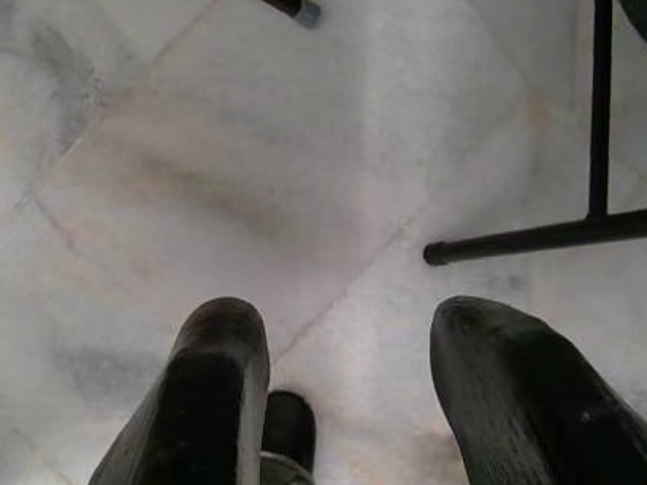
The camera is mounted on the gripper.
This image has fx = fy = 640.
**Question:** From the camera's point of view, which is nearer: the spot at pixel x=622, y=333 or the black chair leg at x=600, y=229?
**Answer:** the black chair leg at x=600, y=229

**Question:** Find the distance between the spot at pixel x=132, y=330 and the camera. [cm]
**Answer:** about 64.6 centimetres

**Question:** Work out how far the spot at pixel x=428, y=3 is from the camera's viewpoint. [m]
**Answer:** about 0.706 metres

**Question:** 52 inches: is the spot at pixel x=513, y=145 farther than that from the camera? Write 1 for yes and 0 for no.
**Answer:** 0

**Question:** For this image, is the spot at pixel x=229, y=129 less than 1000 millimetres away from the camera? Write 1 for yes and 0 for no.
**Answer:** 1

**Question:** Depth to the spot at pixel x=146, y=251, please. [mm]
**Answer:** about 659 millimetres

